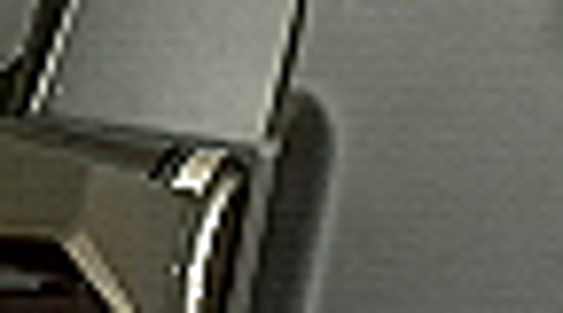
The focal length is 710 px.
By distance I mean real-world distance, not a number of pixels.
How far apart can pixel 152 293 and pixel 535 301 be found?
0.199 metres

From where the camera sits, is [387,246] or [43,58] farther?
[43,58]

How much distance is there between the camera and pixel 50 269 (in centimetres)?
26.9

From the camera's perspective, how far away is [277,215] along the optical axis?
0.408 metres

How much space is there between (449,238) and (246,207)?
109 millimetres

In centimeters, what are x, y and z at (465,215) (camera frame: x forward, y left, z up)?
(40.5, -9.6, -3.2)

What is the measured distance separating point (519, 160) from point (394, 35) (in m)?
0.098

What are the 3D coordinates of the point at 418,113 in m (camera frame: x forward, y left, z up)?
(0.419, -0.074, 0.024)

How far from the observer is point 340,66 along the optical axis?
1.412 ft

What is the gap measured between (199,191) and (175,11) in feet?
0.619

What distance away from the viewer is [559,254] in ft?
1.298

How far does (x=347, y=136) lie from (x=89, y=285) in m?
0.188

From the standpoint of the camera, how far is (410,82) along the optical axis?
1.394ft

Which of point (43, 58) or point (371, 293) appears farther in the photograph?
point (43, 58)

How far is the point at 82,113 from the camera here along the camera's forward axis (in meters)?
0.489

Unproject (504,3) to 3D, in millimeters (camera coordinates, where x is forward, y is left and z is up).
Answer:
(431, -123, 86)

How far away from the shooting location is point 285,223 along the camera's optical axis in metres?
0.406

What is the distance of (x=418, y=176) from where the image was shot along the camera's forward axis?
41.1cm

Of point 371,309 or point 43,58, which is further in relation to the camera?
point 43,58

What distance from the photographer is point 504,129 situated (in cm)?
41.4

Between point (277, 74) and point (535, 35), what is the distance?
0.481 ft
